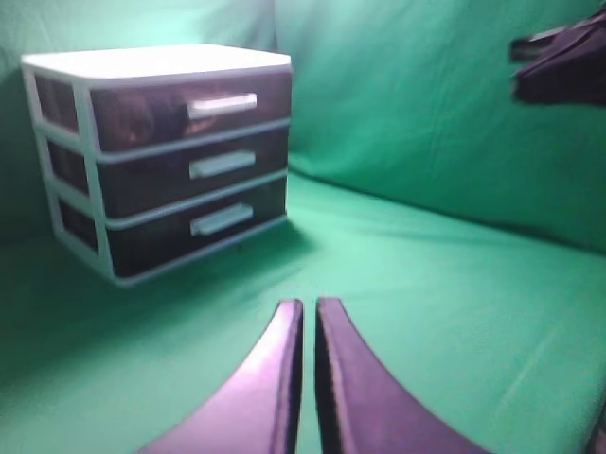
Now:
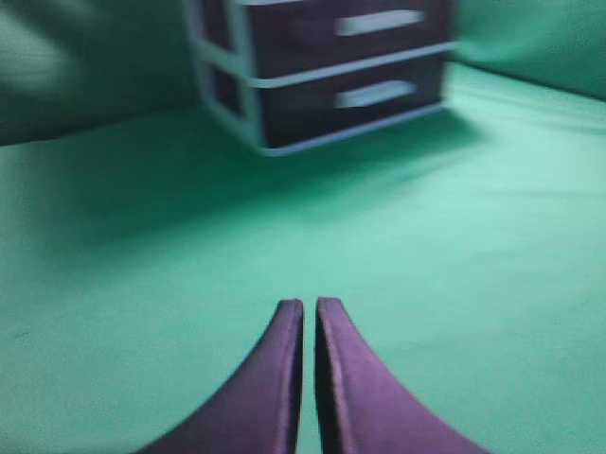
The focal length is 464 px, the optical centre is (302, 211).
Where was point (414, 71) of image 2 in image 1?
[257, 195]
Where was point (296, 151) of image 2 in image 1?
[152, 276]
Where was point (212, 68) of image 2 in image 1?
[63, 201]
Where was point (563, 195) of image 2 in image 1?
[375, 298]
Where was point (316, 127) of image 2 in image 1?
[170, 252]
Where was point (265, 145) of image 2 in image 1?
[120, 274]
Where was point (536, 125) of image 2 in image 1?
[356, 233]
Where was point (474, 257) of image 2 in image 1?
hidden
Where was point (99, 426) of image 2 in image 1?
out of view
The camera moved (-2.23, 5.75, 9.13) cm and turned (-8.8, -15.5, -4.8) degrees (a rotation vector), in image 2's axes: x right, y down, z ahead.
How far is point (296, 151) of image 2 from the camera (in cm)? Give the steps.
Match in image 1: (152, 276)
Lens distortion: small
Corrected for the turn = (152, 276) rotated by (8.8, 15.5, 4.8) degrees = (281, 196)
Parallax in y = 196 - 151 = 45 px
Pixels from centre = 196 - 211 = -15 px
Depth = (focal length * move down - pixels from centre * move ahead) / parallax = (464 * 5.75 - (-15) * 9.13) / 45 = (2668 - (-136.95)) / 45 = 2804.95 / 45 = 62.3 cm
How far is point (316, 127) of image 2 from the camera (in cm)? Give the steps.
Match in image 1: (170, 252)
Lens distortion: small
Corrected for the turn = (170, 252) rotated by (8.8, 15.5, 4.8) degrees = (299, 174)
Parallax in y = 174 - 127 = 47 px
Pixels from centre = 174 - 211 = -37 px
Depth = (focal length * move down - pixels from centre * move ahead) / parallax = (464 * 5.75 - (-37) * 9.13) / 47 = (2668 - (-337.81)) / 47 = 3005.81 / 47 = 64.0 cm
